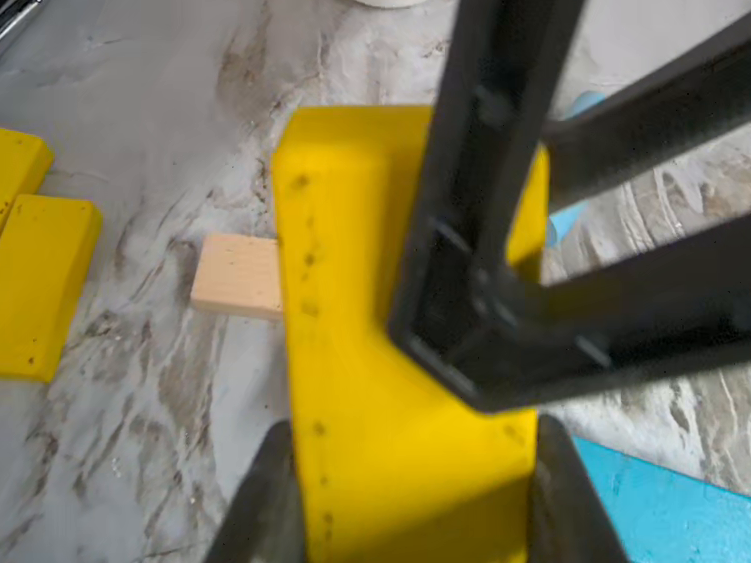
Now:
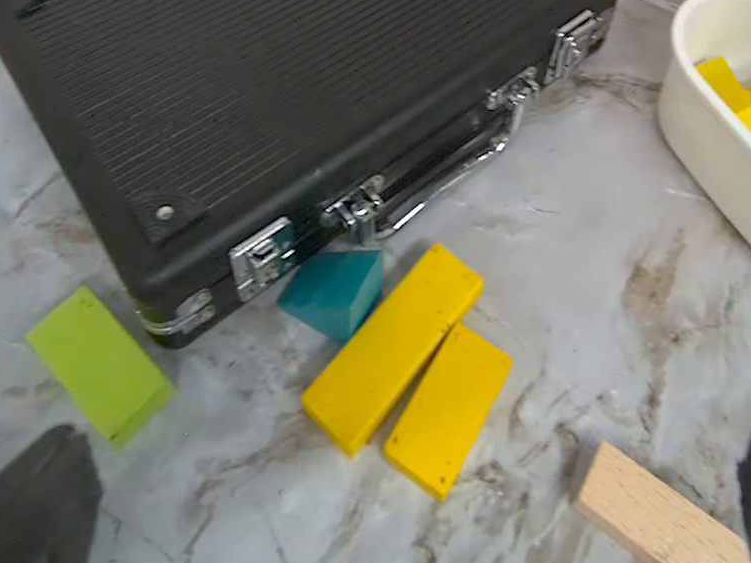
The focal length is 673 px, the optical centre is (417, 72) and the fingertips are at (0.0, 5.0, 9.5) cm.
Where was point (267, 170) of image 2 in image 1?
out of view
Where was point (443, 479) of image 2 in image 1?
[33, 359]
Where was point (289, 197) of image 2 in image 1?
out of view
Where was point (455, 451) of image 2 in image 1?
[43, 325]
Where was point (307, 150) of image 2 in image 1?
out of view
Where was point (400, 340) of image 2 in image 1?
out of view
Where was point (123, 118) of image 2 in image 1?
out of view
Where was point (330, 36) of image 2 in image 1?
out of view
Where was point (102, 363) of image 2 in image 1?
out of view
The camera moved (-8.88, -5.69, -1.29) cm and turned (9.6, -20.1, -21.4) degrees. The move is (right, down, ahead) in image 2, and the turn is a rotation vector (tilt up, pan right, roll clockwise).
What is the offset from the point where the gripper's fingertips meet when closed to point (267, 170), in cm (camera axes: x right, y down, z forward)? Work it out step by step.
Same point in image 1: out of view, so can't triangulate
Depth ≈ 28.6 cm
Right of the camera ≈ -6.4 cm
Down from the camera ≈ 3.9 cm
From the fingertips = (right, down, depth) − fingertips = (-6.4, 3.9, 28.6) − (0.0, 5.0, 9.5) = (-6.4, -1.1, 19.1) cm
Between the fingers? no
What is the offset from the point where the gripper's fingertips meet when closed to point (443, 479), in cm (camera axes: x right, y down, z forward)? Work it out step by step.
Same point in image 1: (33, 359)
Lens distortion: small
Without the rotation = (33, 359) rotated by (-9.6, 20.1, 21.4) degrees = (197, 336)
Shift in x = 197 − 443 = -246 px
Pixels from centre = 197 − 417 = -220 px
Depth = (focal length × move right − pixels from centre × move ahead) / shift = (673 × (-8.88) − (-220) × (-1.29)) / (-246) = (-5976.24 − 283.8) / (-246) = -6260.04 / (-246) = 25.4 cm
Right of the camera ≈ 1.0 cm
Down from the camera ≈ 14.4 cm
From the fingertips = (right, down, depth) − fingertips = (1.0, 14.4, 25.4) − (0.0, 5.0, 9.5) = (1.0, 9.4, 15.9) cm
Between the fingers? no
